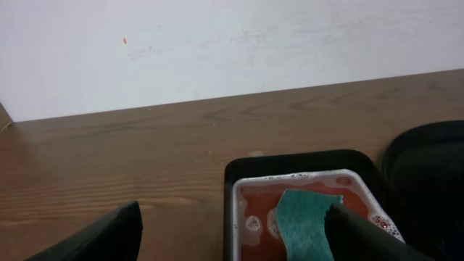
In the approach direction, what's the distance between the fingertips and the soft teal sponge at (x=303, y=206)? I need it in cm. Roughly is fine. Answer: 12 cm from the fingertips.
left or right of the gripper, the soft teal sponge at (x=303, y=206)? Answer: right
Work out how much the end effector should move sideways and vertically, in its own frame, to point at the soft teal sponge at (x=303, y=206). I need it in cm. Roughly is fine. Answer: Shift 8 cm to the right and 11 cm down.
